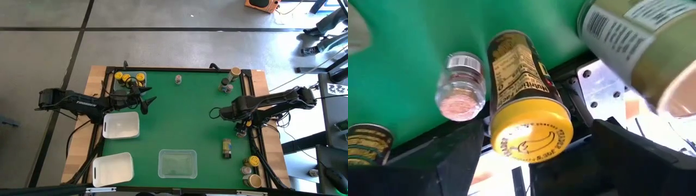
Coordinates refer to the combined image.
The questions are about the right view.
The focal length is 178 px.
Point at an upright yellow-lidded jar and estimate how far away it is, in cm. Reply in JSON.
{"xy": [530, 125], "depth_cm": 9.1}
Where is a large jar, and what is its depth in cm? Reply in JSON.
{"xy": [641, 43], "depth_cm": 10.0}
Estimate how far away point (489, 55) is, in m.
0.158
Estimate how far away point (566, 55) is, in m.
0.190
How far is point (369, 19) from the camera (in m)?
0.140
